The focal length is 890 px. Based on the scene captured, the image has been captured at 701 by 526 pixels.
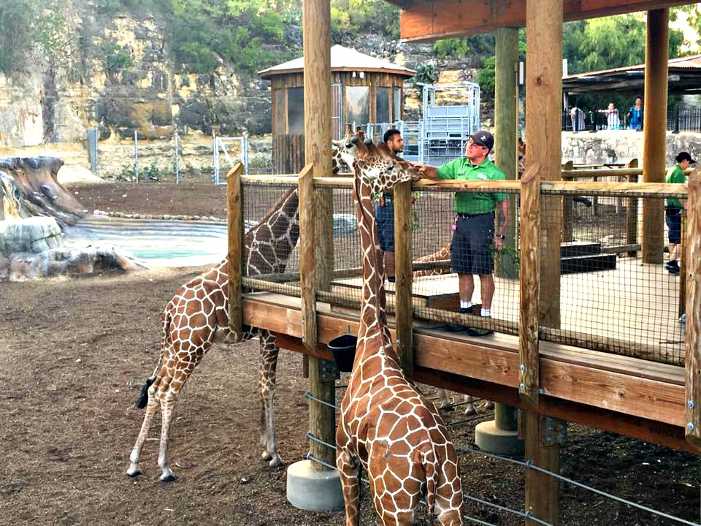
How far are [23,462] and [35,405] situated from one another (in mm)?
1491

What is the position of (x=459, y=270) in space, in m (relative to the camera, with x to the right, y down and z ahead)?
(0.64, 0.05, 5.23)

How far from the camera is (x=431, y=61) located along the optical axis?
3678cm

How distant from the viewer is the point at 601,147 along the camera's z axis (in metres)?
22.7

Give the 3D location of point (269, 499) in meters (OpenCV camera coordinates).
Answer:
(-0.62, 1.81, 6.83)

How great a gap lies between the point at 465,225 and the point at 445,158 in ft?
66.3

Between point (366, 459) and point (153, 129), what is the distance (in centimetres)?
3086

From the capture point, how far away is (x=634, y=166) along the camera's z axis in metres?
9.53

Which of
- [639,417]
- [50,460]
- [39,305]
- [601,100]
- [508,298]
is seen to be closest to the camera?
[639,417]

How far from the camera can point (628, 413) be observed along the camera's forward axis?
4242 mm

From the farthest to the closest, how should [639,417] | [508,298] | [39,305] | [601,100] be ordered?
1. [601,100]
2. [39,305]
3. [508,298]
4. [639,417]

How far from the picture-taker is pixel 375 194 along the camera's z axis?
533 centimetres

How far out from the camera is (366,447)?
4.62 m

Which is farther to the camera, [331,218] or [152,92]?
[152,92]

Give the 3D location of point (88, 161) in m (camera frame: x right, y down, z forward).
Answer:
(-9.53, -3.68, 32.41)

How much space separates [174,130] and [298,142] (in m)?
11.5

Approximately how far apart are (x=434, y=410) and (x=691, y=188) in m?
1.77

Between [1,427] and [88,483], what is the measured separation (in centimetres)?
167

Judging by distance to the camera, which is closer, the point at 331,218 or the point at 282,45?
the point at 331,218

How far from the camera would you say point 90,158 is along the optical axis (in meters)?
32.4

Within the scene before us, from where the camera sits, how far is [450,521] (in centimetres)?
444

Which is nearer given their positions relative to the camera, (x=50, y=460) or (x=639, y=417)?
(x=639, y=417)

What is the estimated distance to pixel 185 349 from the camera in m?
7.14
